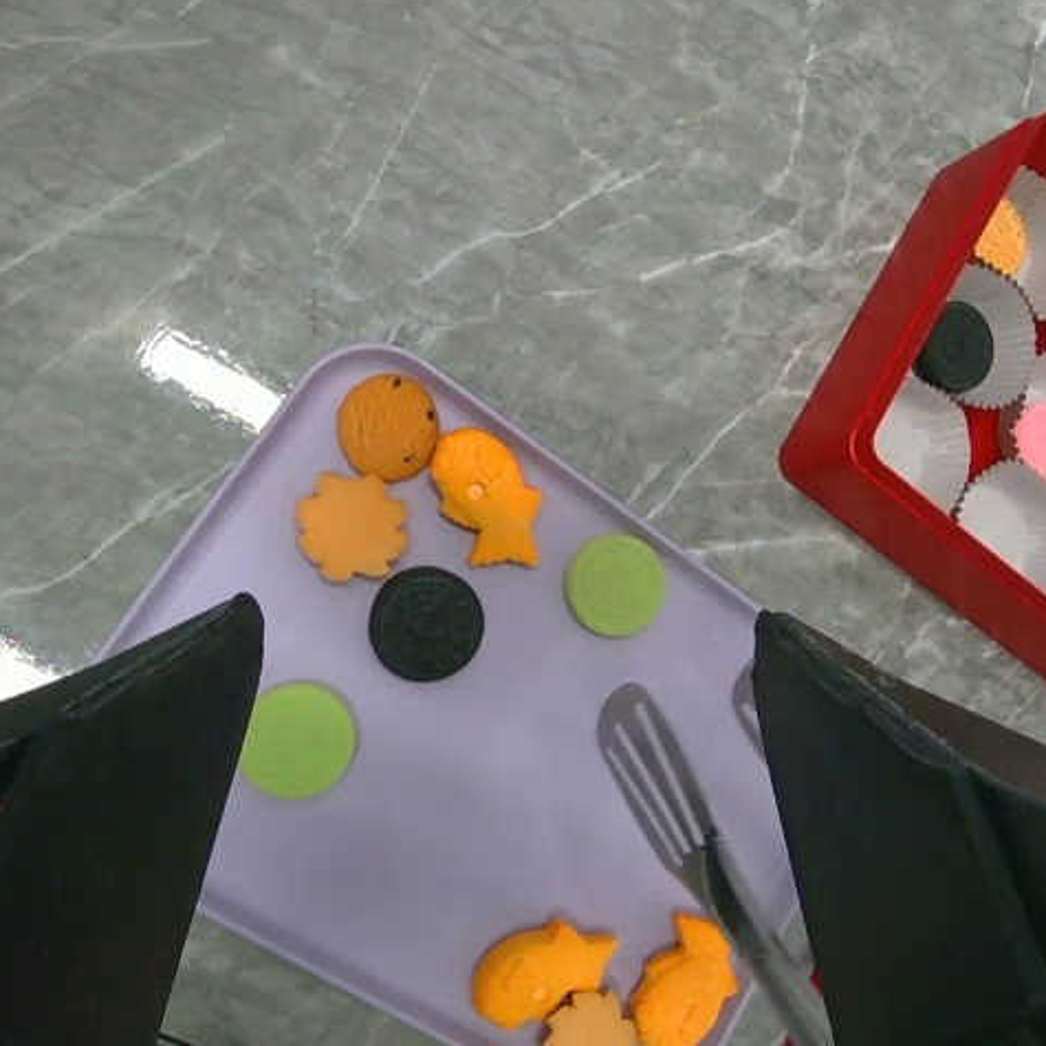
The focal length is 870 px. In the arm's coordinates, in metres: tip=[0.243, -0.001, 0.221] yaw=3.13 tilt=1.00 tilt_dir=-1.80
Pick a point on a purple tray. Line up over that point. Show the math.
Purple tray: pixel (476, 820)
Spot straight below the gripper: (361, 606)
Error right in the picture ≈ 0.049 m
Error up in the picture ≈ -0.087 m
Picture right, in the arm's axes = (cos(yaw), sin(yaw)) = (cos(3.13), sin(3.13)) = (-1.000, 0.012)
Picture up, in the arm's axes = (-sin(yaw), cos(yaw)) = (-0.012, -1.000)
Move = error right × picture right + error up × picture up = 0.049 × (-1.000, 0.012) + (-0.087) × (-0.012, -1.000) = (-0.048, 0.088) m
New position = tip + move = (0.243, -0.001) + (-0.048, 0.088) = (0.195, 0.087) m
Length of the move = √((-0.048)² + 0.088²) = 0.100 m
Lined up to begin with (within 0.02 m)? 0.100 ≥ 0.02, so no
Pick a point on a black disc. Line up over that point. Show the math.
Black disc: pixel (426, 615)
Spot straight below the gripper: (361, 606)
Error right in the picture ≈ 0.024 m
Error up in the picture ≈ -0.003 m
Picture right, in the arm's axes = (cos(yaw), sin(yaw)) = (cos(3.13), sin(3.13)) = (-1.000, 0.012)
Picture up, in the arm's axes = (-sin(yaw), cos(yaw)) = (-0.012, -1.000)
Move = error right × picture right + error up × picture up = 0.024 × (-1.000, 0.012) + (-0.003) × (-0.012, -1.000) = (-0.024, 0.003) m
New position = tip + move = (0.243, -0.001) + (-0.024, 0.003) = (0.219, 0.002) m
Length of the move = √((-0.024)² + 0.003²) = 0.024 m
Lined up to begin with (within 0.02 m)? 0.024 ≥ 0.02, so no
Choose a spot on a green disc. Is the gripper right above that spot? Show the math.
Green disc: pixel (300, 747)
Spot straight below the gripper: (361, 606)
Error right in the picture ≈ -0.022 m
Error up in the picture ≈ -0.054 m
Picture right, in the arm's axes = (cos(yaw), sin(yaw)) = (cos(3.13), sin(3.13)) = (-1.000, 0.012)
Picture up, in the arm's axes = (-sin(yaw), cos(yaw)) = (-0.012, -1.000)
Move = error right × picture right + error up × picture up = -0.022 × (-1.000, 0.012) + (-0.054) × (-0.012, -1.000) = (0.023, 0.054) m
New position = tip + move = (0.243, -0.001) + (0.023, 0.054) = (0.266, 0.053) m
Length of the move = √(0.023² + 0.054²) = 0.059 m
Lined up (within 0.02 m)? 0.059 ≥ 0.02, so no
